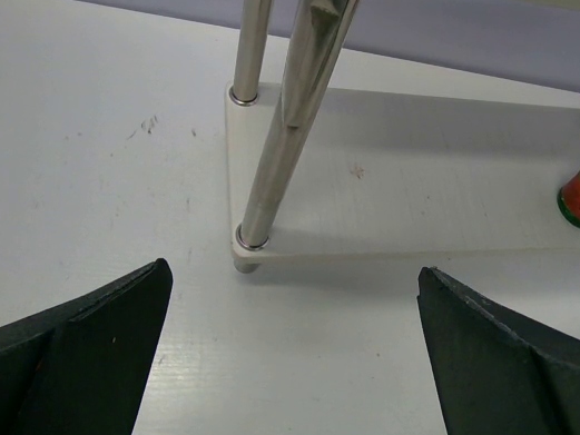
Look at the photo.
Operator: Tell me how far into the scene pixel [376, 346] sits, measured from the camera. Reply in plain English.
Robot: The camera is 428 millimeters from pixel [376, 346].
Operator: How far is it from pixel [82, 94] over to pixel [328, 226]? Reply in plain English.
Robot: Roughly 309 millimeters.
Operator: In three-dimensional space, how far apart are pixel [376, 346] and pixel [401, 278]? Reply in plain English.
Robot: Straight line: 80 millimeters.
Operator: Tell me the distance from the viewpoint to pixel [401, 278]. Reply in plain English.
Robot: Maybe 466 millimeters.
Operator: how far away is pixel [528, 223] from the camera in this shot
Reply in plain English.
Robot: 454 millimeters from the camera.
Operator: What is the distance between the camera and pixel [529, 369]? Reply in plain English.
Robot: Approximately 72 millimeters.
